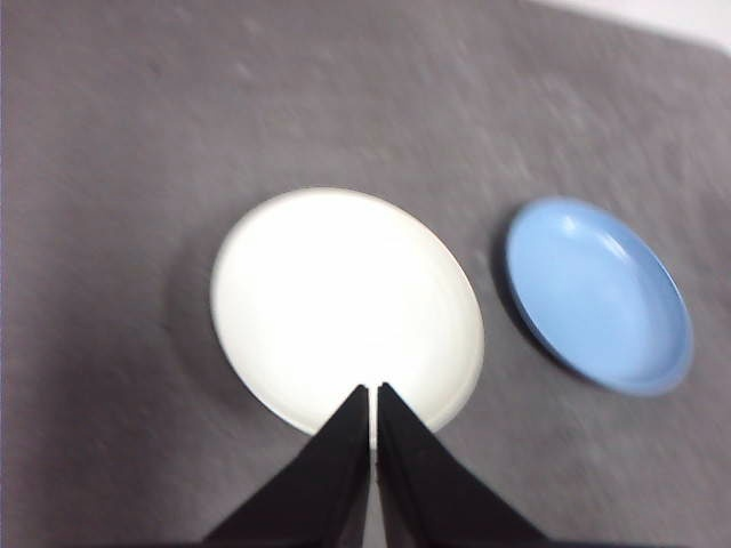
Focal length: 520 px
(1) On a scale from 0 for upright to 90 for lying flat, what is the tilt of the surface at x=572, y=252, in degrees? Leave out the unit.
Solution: 89
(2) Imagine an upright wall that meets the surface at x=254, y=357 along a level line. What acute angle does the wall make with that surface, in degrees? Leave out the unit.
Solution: 57
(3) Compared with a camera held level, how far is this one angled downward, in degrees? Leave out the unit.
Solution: 53
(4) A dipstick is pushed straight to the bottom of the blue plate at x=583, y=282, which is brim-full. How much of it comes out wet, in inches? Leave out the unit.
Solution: 0.7
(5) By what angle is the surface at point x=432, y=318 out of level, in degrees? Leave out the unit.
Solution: 24
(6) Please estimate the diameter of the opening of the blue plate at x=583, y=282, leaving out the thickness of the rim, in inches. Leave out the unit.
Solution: 7.3
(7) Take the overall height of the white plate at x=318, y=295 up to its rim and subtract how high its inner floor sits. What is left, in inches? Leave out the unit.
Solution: 0.9
